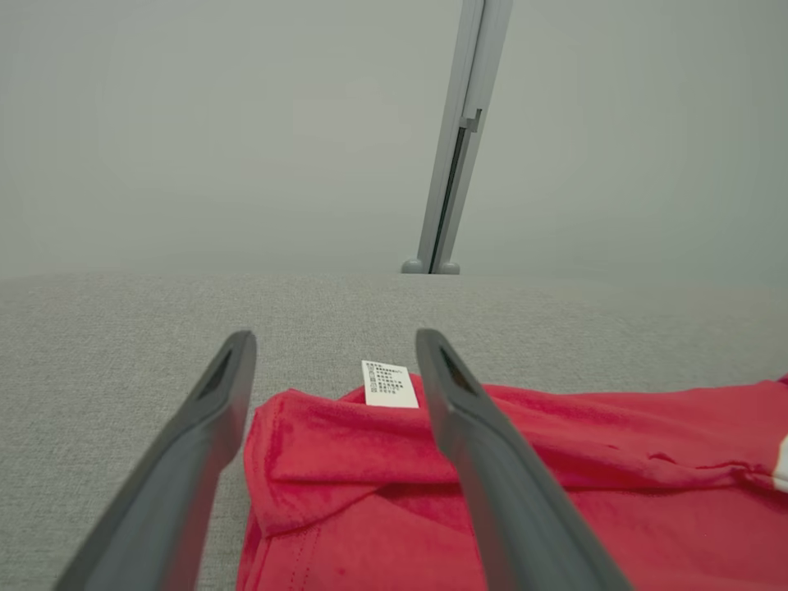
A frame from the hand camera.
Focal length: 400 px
In image coordinates, is the label located right or left of the garment at [708, 493]? left
For grasp planning: is the width of the label less than 11mm? True or false? false
To head to the garment at [708, 493], should the label move down or up in the image? down
